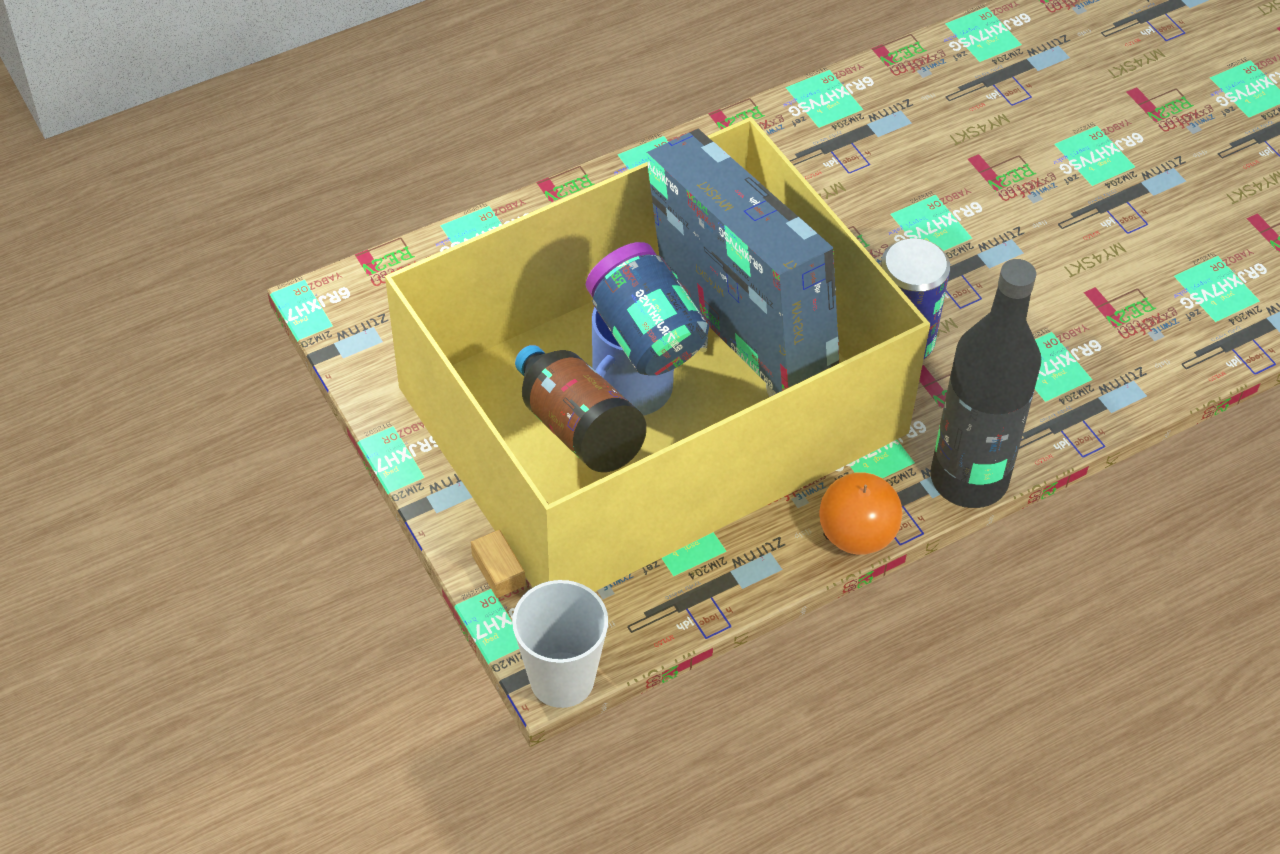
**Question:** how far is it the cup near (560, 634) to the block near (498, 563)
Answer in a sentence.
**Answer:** The straight-line distance between the cup near (560, 634) and the block near (498, 563) is 10cm.

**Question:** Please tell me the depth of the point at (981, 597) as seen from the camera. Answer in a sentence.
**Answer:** The distance from the camera to the point at (981, 597) is 304cm.

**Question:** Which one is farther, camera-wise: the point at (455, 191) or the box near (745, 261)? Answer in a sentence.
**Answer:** For the point at (455, 191) versus the box near (745, 261), the deeper object is the point at (455, 191).

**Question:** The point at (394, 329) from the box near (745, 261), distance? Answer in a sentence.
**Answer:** Measured in 3D, the distance from the point at (394, 329) to the box near (745, 261) is 35cm.

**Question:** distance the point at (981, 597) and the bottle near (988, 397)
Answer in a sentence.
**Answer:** distance from the point at (981, 597) to the bottle near (988, 397) is roughly 116cm

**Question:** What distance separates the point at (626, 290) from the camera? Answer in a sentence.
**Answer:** The image puts the point at (626, 290) at a depth of 198cm.

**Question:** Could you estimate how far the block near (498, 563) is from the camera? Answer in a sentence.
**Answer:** The range from the camera to the block near (498, 563) is 199cm.

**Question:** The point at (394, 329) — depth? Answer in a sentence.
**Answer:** In this image, the depth of the point at (394, 329) is roughly 205cm.

